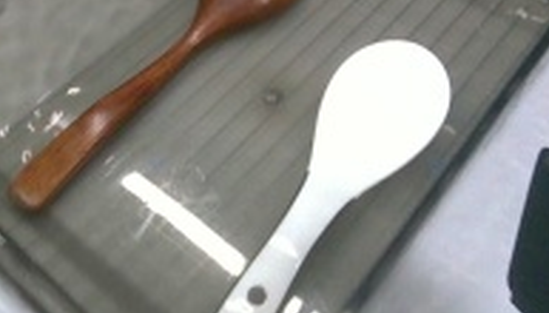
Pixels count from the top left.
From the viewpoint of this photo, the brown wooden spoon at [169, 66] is 256 mm away.
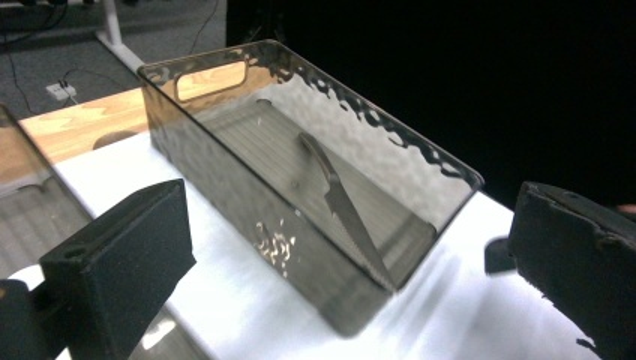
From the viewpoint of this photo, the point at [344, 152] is 358 mm away.
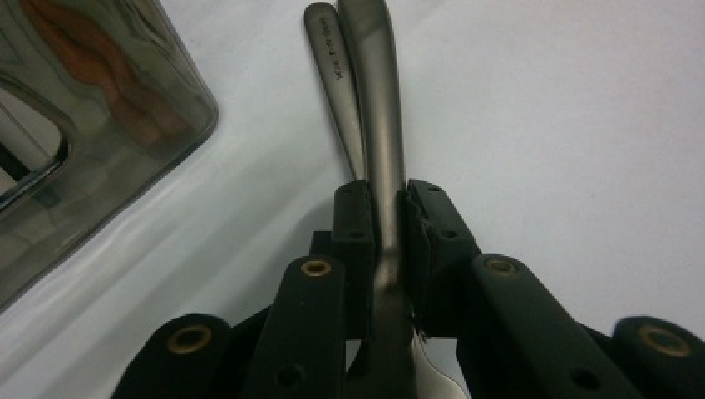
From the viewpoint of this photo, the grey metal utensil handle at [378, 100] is 101 mm away.
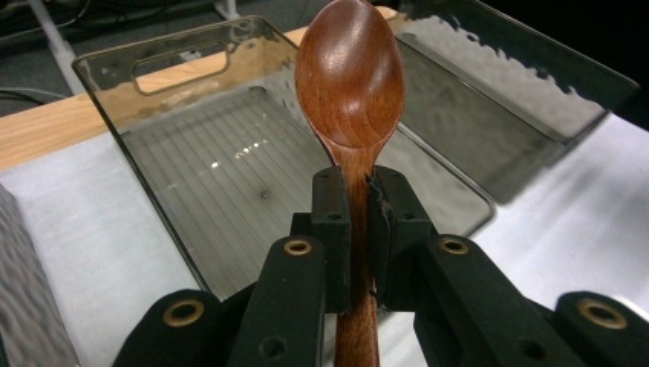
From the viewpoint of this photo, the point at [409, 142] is 329 mm away.
